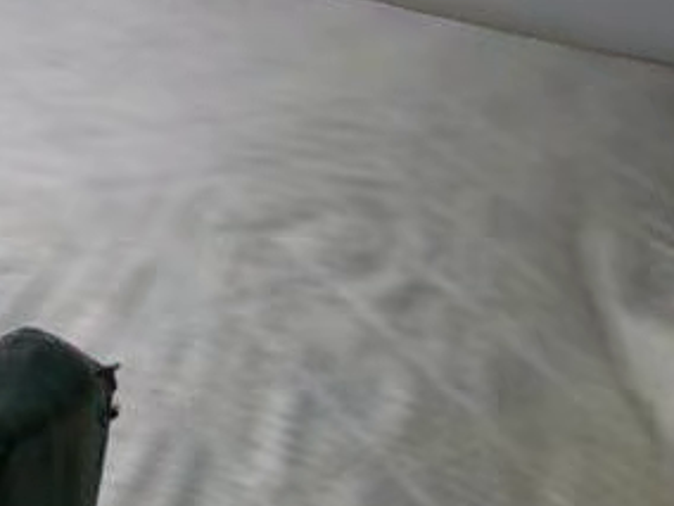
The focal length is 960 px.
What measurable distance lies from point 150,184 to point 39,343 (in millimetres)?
801

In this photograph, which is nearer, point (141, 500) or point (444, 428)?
point (141, 500)

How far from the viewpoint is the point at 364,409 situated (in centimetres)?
67.4

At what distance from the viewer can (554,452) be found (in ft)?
2.219

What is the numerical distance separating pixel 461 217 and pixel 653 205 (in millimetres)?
233

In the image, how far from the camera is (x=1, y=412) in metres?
0.075

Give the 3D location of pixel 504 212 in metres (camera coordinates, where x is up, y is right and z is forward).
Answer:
(0.038, 0.162, 0.946)

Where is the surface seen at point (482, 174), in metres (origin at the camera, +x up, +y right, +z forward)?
(0.079, 0.150, 1.004)

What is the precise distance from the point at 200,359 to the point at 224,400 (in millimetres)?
43

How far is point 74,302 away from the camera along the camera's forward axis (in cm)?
71.5

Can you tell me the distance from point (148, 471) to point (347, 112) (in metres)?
0.567

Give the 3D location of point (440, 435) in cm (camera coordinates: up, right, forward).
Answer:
(-12.8, 7.2, 66.7)

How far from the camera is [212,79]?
3.534 ft

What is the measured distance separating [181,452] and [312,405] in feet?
0.338

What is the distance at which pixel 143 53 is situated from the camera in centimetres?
109.8

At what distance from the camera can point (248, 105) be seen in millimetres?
1037

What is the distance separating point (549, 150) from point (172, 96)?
411 mm

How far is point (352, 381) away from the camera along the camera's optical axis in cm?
69.9

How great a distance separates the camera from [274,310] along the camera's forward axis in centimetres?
75.3

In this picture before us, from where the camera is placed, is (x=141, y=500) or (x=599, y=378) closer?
(x=141, y=500)
